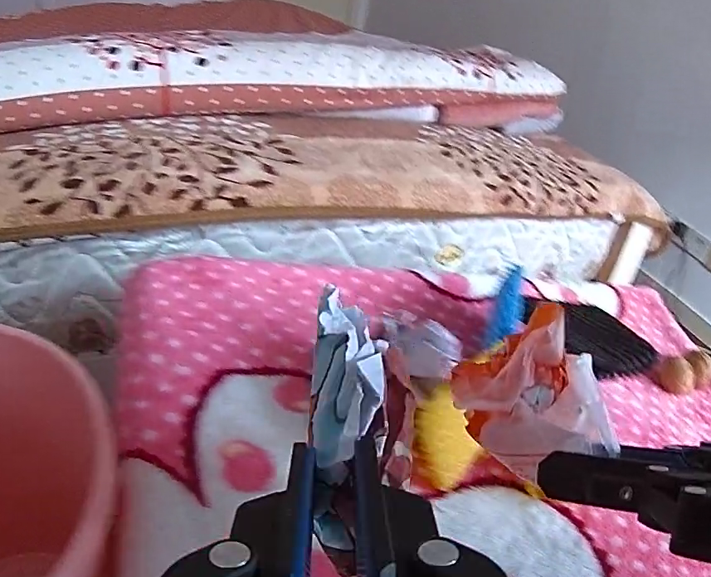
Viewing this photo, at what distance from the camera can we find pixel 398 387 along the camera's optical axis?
14.6cm

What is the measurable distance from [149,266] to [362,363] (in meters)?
0.29

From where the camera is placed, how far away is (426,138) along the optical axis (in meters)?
0.85

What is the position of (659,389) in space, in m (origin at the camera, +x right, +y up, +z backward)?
(0.268, -0.083, -0.385)

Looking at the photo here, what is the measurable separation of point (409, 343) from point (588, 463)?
0.452 feet

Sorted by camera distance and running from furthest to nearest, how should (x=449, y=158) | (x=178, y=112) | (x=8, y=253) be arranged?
(x=449, y=158), (x=178, y=112), (x=8, y=253)

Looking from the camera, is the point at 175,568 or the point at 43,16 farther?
the point at 43,16

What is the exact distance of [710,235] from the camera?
1.51 metres

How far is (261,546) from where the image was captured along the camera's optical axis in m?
0.08

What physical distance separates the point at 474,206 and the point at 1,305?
64.0cm

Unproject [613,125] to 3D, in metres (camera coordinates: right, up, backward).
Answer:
(1.059, 0.681, -1.835)

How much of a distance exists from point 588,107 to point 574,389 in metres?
2.14

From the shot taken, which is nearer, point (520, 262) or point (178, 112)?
point (178, 112)

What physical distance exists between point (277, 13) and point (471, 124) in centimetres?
97.9

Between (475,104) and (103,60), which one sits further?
(475,104)

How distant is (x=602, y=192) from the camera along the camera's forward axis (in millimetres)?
898

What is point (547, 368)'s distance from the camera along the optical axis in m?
0.18

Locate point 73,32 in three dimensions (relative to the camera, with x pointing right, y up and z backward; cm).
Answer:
(-78.8, 74.9, -116.5)

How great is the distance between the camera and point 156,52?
665 millimetres

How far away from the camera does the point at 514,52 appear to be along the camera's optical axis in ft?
7.39

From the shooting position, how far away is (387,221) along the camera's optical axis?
692mm

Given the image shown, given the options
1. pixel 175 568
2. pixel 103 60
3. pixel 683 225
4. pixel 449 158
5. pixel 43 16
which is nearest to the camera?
pixel 175 568

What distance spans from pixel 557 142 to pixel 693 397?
0.86 meters
